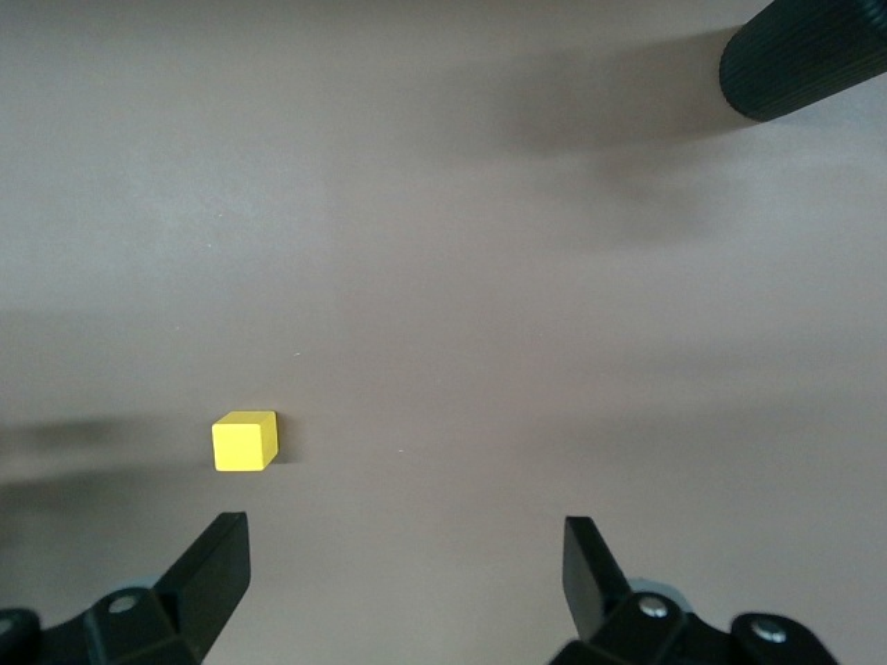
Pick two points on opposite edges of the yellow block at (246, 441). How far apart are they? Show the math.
Actual size ~ 6.8 cm
Endpoints: (212, 441), (279, 441)
Apparent size = 279 - 212 = 67 px
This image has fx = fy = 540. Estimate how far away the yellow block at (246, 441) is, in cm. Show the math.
Distance = focal length * actual size / apparent size = 540 * 6.8 / 67 = 54.8 cm
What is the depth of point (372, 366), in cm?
57.1
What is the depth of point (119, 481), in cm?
59.4
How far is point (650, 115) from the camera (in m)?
0.53
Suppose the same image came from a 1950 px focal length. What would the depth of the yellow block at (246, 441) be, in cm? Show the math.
Distance = focal length * actual size / apparent size = 1950 * 6.8 / 67 = 197.9 cm
